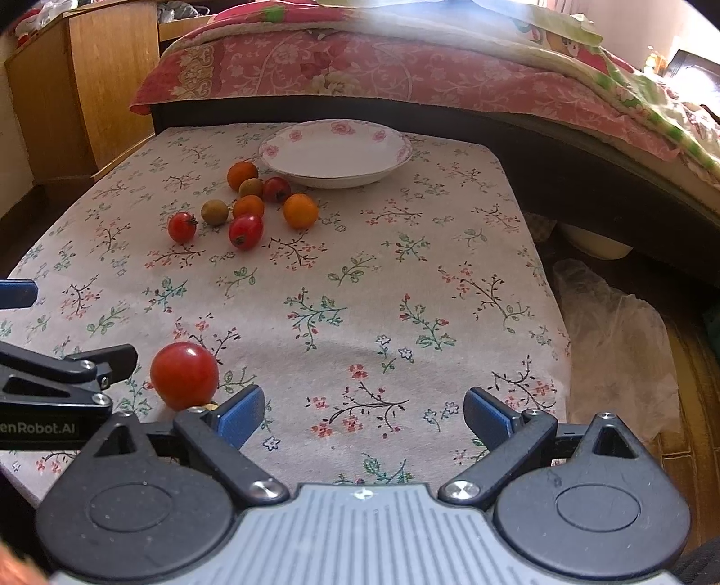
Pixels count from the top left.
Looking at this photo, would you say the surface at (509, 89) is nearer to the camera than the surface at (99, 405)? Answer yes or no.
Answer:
no
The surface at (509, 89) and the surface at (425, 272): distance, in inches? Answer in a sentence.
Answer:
The vector from the surface at (509, 89) to the surface at (425, 272) has a length of 14.4 inches.
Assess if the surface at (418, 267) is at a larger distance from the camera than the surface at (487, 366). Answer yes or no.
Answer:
yes
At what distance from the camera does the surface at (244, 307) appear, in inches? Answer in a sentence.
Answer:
In camera coordinates, the surface at (244, 307) has a depth of 9.6 inches.
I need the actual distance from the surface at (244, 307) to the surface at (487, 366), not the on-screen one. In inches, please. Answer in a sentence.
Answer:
Between the surface at (244, 307) and the surface at (487, 366), the distance is 7.2 inches.
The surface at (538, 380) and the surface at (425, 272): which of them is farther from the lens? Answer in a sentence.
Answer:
Checking the surface at (538, 380) against the surface at (425, 272), the farther from the camera turns out to be the surface at (425, 272).
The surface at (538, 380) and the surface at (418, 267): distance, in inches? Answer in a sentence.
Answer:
distance from the surface at (538, 380) to the surface at (418, 267) is roughly 5.3 inches
